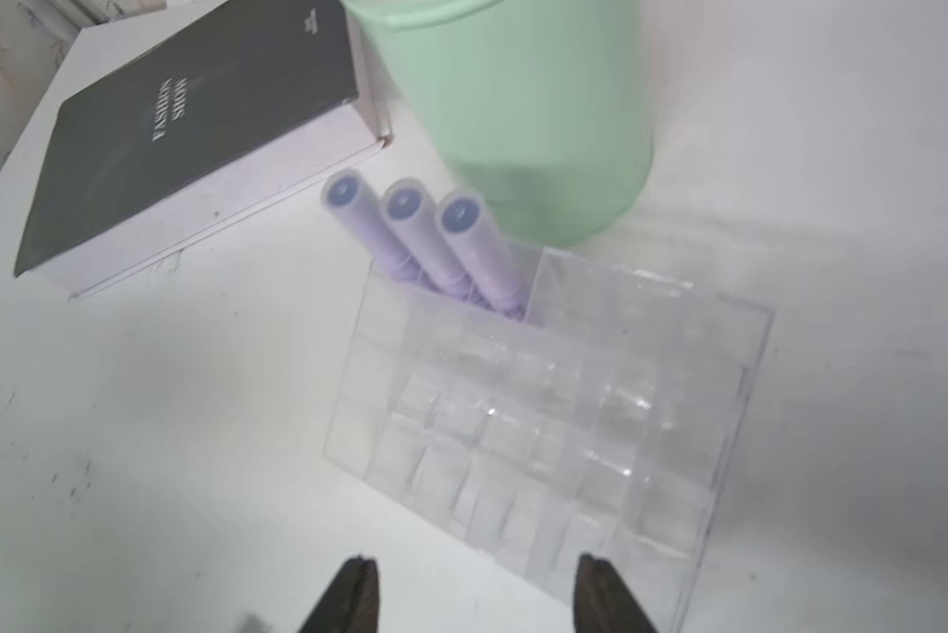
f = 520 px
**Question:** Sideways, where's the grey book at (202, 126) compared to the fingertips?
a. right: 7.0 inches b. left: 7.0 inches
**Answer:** b

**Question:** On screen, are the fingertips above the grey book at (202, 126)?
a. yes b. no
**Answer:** b

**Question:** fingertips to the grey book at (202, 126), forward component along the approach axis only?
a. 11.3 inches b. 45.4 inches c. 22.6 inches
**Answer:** a

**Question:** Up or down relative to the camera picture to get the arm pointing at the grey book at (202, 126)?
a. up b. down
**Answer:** a

